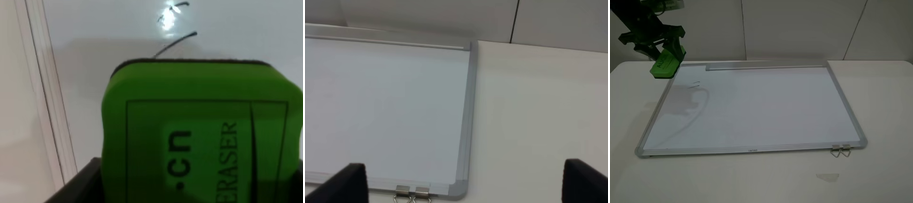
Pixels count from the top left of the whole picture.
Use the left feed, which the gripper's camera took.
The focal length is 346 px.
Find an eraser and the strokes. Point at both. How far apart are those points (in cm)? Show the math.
Eraser: at (203, 141), depth ~ 9.5 cm
Strokes: at (175, 43), depth ~ 25.5 cm
Offset across the image ~ 4.8 cm
Depth offset = 25.5 - 9.5 = 16.0 cm
Total distance = sqrt(offset across the image**2 + depth offset**2) = sqrt(4.8**2 + 16.0**2) = 16.7 cm
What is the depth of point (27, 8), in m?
0.235
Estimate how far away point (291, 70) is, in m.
0.274
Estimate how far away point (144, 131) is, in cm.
9.5
